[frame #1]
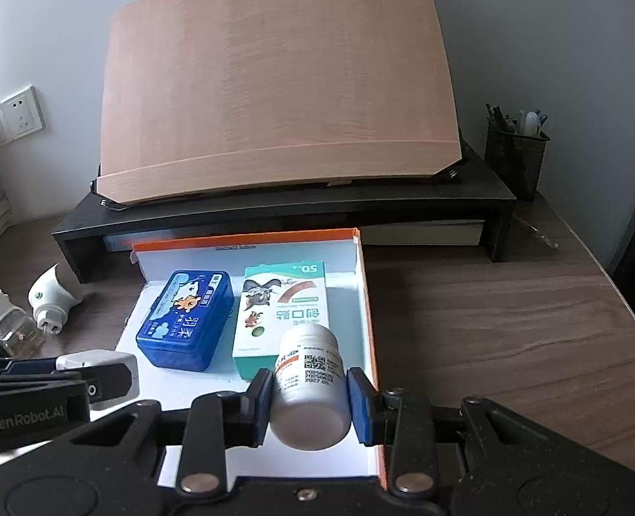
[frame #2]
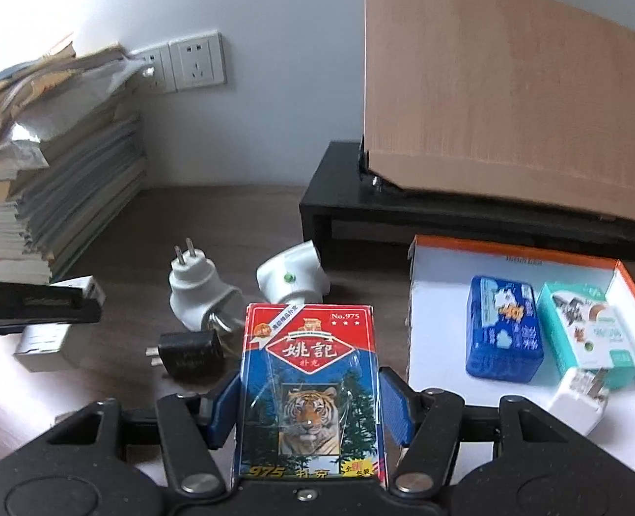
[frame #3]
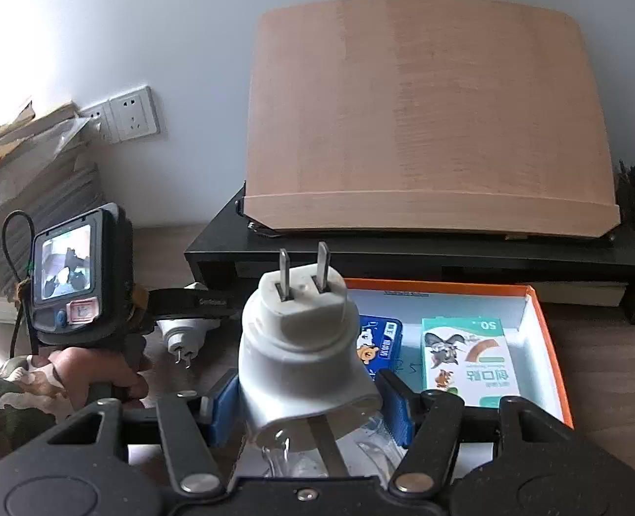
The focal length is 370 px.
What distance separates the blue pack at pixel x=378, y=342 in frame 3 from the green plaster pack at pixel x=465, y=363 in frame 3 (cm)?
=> 6.9 cm.
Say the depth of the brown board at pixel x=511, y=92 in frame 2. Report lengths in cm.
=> 31.8 cm.
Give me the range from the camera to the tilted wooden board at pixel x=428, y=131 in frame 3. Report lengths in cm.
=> 32.7 cm.
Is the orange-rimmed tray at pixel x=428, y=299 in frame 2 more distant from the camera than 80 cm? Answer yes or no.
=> No.
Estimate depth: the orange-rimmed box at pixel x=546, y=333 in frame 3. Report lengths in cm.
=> 23.8 cm.
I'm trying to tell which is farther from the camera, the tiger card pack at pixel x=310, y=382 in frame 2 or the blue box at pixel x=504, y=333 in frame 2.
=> The blue box.
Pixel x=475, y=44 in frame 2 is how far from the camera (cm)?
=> 32.2 cm.
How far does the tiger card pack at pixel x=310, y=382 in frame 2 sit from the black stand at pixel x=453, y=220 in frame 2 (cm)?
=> 23.4 cm.
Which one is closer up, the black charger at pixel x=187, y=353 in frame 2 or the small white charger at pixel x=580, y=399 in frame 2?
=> The small white charger.
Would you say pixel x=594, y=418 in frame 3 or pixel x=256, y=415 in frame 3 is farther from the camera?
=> Pixel x=594, y=418 in frame 3.
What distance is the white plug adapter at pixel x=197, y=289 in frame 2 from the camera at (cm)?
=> 28.1 cm.
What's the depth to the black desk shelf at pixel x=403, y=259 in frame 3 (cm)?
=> 30.7 cm.
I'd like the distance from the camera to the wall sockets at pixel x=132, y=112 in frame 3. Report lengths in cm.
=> 50.8 cm.
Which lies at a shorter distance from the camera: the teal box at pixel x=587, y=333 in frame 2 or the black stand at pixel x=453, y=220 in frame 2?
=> The teal box.
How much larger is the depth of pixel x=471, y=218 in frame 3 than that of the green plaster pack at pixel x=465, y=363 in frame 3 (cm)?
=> 5.6 cm.
